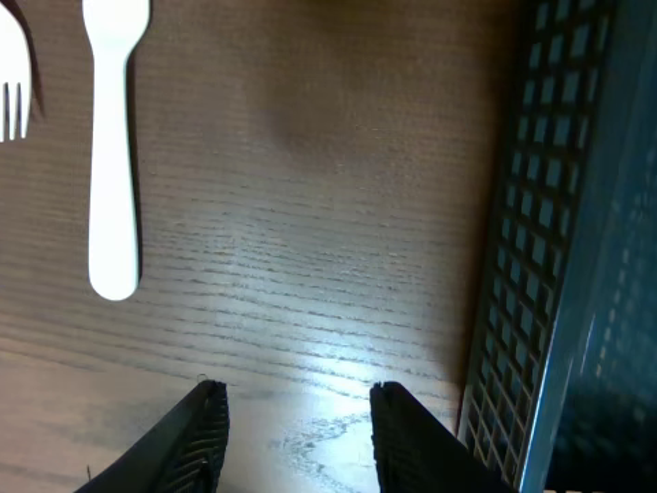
* **lateral gap to the long handle at (112, 223) (metres; count right as positive):** -0.078
* **the long handle at (112, 223) distance along gripper axis (metres):** 0.107
